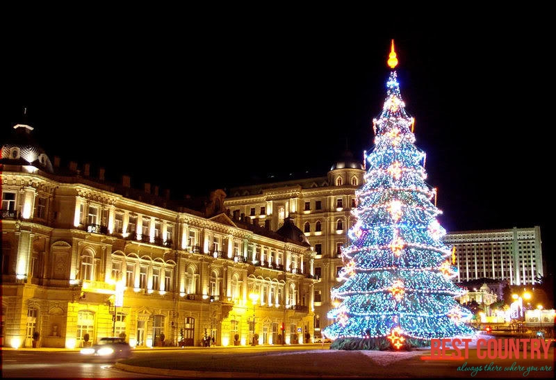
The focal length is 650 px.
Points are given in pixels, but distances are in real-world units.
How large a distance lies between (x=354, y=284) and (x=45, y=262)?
26279mm

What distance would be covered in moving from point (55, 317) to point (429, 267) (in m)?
30.6

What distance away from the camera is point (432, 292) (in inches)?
1631

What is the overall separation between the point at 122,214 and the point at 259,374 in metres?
39.3

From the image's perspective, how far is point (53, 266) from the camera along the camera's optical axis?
53562 mm

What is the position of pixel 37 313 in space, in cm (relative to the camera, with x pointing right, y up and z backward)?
(-1932, -992, -5188)

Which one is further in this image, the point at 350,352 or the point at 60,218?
the point at 60,218

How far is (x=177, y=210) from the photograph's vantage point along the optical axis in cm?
6744

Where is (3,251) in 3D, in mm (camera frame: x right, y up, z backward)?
(-21437, -4824, -50438)

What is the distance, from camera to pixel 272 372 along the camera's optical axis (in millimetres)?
24125

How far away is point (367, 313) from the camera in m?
41.2

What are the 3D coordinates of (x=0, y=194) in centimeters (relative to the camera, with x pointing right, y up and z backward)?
(-2172, -33, -5059)

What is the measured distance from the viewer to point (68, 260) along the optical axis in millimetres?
53969

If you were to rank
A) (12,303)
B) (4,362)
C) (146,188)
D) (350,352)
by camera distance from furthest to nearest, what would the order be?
(146,188) → (12,303) → (350,352) → (4,362)

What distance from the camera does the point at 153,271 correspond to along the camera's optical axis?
208 feet

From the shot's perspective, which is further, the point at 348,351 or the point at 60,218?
the point at 60,218

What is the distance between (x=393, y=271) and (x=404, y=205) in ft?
14.3

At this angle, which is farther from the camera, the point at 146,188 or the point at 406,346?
the point at 146,188

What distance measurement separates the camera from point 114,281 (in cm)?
5731

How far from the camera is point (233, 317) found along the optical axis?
243ft

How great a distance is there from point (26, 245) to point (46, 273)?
326 cm

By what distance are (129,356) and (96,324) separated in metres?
16.5

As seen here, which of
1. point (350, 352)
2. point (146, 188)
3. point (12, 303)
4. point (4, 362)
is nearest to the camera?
point (4, 362)
